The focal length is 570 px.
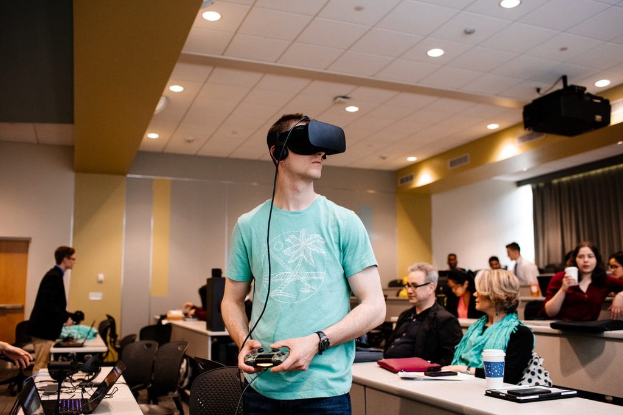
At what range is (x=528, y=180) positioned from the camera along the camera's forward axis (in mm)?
13008

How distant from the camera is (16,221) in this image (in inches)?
350

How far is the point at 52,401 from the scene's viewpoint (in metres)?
2.58

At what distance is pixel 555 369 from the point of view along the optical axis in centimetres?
394

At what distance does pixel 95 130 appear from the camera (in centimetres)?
677

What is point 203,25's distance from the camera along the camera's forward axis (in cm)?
525

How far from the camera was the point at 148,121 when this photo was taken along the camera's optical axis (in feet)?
21.0

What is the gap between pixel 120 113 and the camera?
20.0 feet

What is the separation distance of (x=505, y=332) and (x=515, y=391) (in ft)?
2.39

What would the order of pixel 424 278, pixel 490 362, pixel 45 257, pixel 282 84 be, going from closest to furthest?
pixel 490 362
pixel 424 278
pixel 282 84
pixel 45 257

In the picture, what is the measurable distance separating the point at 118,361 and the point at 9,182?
23.6 ft

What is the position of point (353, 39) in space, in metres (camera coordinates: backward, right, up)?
(-5.61, 0.42, 1.67)

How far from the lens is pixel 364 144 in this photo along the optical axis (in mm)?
9602

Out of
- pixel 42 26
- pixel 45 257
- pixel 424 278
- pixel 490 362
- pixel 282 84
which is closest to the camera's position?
pixel 490 362

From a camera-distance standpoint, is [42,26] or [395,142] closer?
[42,26]

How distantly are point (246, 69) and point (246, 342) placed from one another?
5272 millimetres

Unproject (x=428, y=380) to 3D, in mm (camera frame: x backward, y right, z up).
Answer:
(-2631, 544, -802)

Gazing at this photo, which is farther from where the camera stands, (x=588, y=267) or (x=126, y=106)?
(x=126, y=106)

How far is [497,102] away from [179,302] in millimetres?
6052

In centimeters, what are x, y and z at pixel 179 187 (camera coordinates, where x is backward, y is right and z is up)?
(-1008, -235, 36)

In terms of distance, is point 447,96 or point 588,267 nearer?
point 588,267

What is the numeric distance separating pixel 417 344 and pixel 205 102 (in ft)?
16.3

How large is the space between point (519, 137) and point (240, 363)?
314 inches
